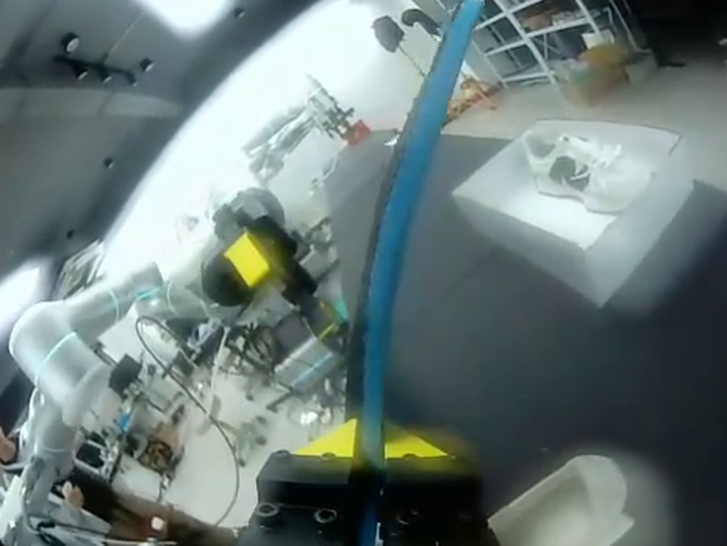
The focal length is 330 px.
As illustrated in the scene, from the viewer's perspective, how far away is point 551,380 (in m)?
0.334

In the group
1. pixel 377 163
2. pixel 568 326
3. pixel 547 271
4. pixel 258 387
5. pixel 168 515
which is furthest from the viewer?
pixel 258 387

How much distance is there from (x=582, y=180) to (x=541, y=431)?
40.1 centimetres

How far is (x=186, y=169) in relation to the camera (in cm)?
400.4

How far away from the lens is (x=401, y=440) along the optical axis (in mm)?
93

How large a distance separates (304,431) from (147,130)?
4.419 metres

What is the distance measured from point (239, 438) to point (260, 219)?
2.639 meters

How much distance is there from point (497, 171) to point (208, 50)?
182.61 inches

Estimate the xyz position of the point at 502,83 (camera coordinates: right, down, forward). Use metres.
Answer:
(2.081, -2.958, 4.150)

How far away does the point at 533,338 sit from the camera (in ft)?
1.297

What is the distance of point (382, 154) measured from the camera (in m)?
2.030

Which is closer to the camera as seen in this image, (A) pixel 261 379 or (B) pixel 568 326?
(B) pixel 568 326

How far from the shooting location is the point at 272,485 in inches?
2.62

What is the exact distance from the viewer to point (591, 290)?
0.343 meters

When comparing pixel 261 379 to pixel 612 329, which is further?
pixel 261 379

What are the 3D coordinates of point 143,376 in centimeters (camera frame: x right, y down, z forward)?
(-316.7, 139.0, 378.2)

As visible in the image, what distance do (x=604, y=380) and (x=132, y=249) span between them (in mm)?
5397

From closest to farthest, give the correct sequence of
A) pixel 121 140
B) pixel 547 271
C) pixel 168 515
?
pixel 547 271, pixel 168 515, pixel 121 140

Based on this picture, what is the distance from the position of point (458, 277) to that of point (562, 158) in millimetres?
299

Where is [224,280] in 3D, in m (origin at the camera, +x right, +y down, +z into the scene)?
(-0.151, 0.006, 0.338)

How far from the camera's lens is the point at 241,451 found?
2211mm

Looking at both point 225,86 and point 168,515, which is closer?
point 168,515

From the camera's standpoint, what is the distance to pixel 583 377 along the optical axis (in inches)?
11.94
